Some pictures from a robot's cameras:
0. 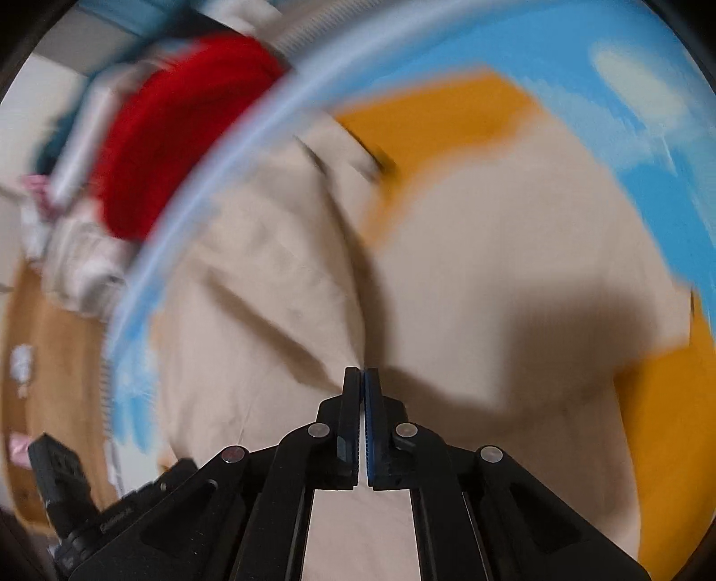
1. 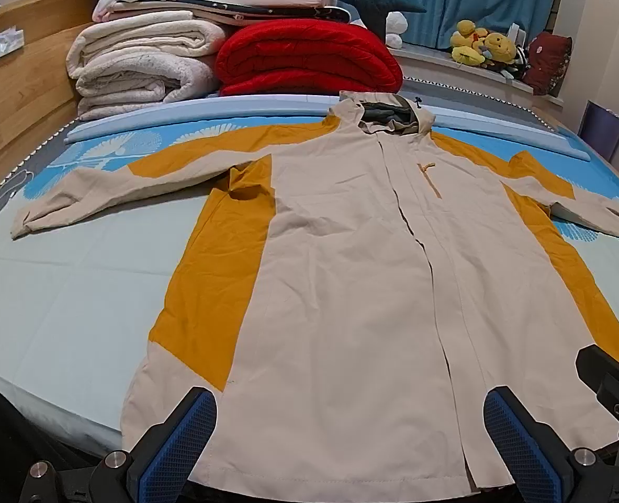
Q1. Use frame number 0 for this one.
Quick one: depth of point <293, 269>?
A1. 18.2 cm.

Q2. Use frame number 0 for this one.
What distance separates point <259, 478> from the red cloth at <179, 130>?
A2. 59.4 cm.

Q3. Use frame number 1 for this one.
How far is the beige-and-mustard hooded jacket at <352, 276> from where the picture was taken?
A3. 36.1 cm.

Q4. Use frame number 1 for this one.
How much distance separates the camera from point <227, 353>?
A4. 29.2 cm.

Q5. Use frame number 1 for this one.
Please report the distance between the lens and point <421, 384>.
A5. 26.4 cm.

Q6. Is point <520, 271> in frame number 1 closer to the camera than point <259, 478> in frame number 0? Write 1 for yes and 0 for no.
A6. 0

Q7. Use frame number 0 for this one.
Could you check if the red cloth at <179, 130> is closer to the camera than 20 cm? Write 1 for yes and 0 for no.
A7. 0

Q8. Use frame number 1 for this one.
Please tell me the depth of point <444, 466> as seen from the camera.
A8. 20.5 cm.

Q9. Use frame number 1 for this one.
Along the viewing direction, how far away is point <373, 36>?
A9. 88.8 cm.

